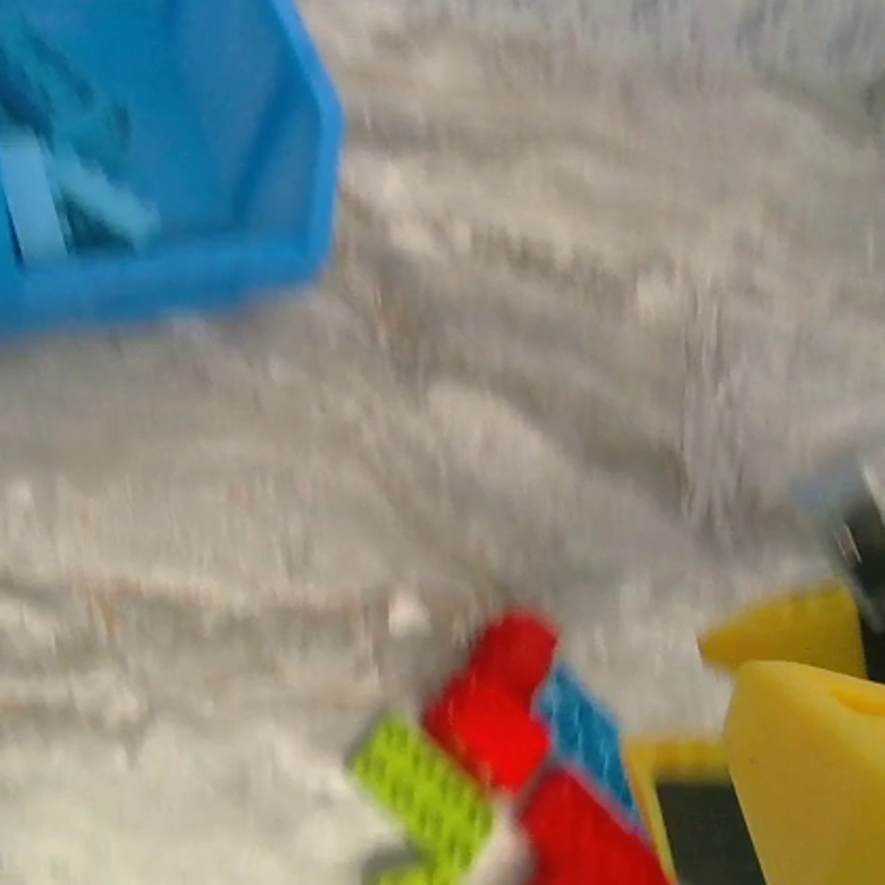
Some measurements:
claw tip to the lime green brick @ column 400, row 766 distance (centimetres) ... 28
